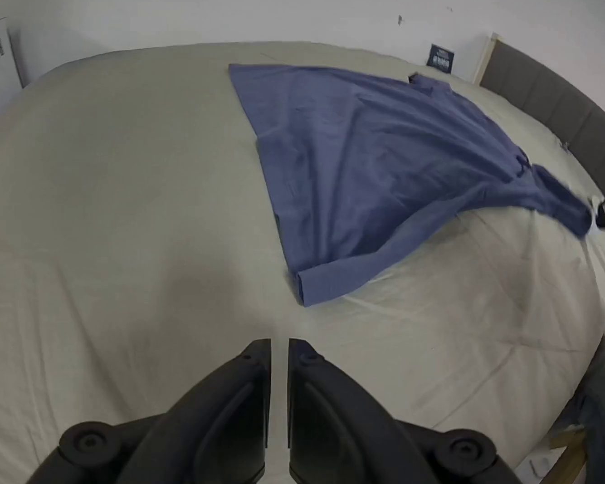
### distance from camera to point (427, 364) in centimetres? Roughly is fine. Don't use digits.
sixteen centimetres

### distance from camera to point (230, 276) in centimetres? Roughly is fine. Don't use digits.
eighteen centimetres

### distance from camera to point (334, 286) in centimetres? Roughly is fine. Don't use digits.
eighteen centimetres

### distance from camera to point (239, 392) in centimetres? Roughly is fine. Don't use digits.
seven centimetres

### distance from camera to point (120, 335) in centimetres? Roughly is fine. Don't use digits.
fourteen centimetres

### distance from camera to point (353, 165) in centimetres? Roughly is fine. Don't use digits.
twenty-seven centimetres

### Depth to point (503, 259), please. Report lengths in centimetres. Roughly is fine. Don't use digits.
twenty-four centimetres

